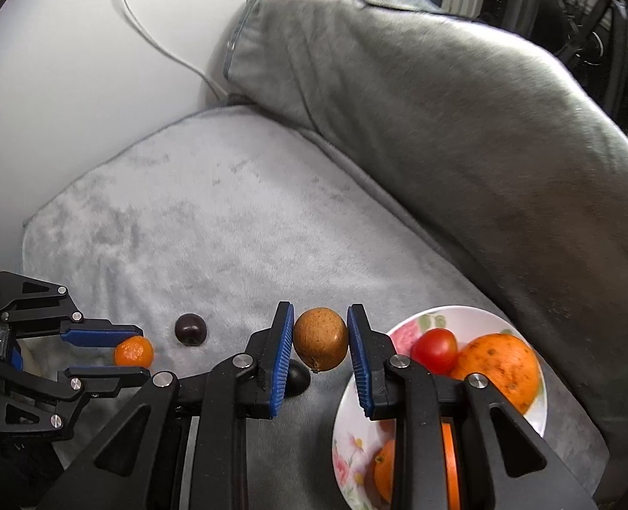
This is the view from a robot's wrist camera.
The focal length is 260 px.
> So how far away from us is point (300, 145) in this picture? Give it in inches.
12.3
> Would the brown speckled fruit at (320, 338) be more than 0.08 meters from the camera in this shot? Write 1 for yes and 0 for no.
1
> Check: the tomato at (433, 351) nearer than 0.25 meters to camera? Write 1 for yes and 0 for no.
1
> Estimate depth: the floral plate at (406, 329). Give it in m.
0.167
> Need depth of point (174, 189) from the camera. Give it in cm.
26.2
